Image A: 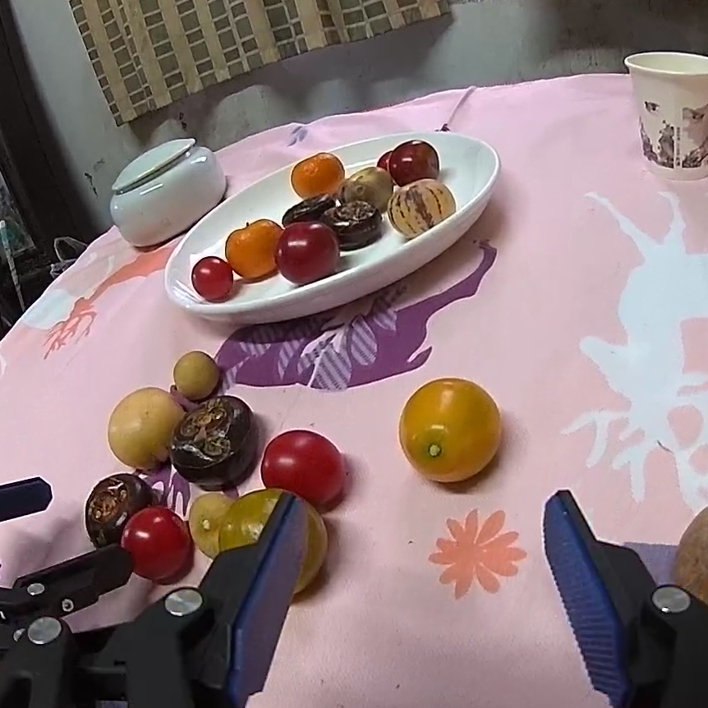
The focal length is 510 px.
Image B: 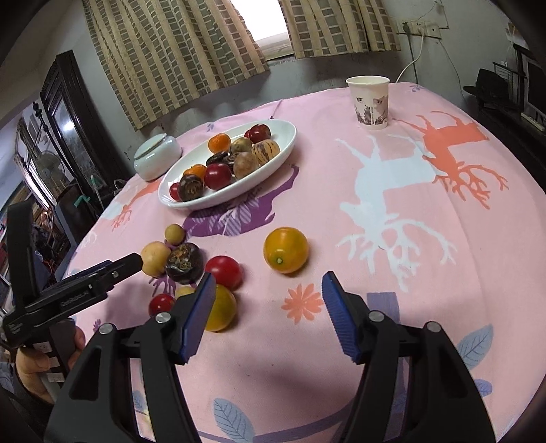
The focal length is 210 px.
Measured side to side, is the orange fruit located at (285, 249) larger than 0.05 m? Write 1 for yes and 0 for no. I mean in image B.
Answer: 0
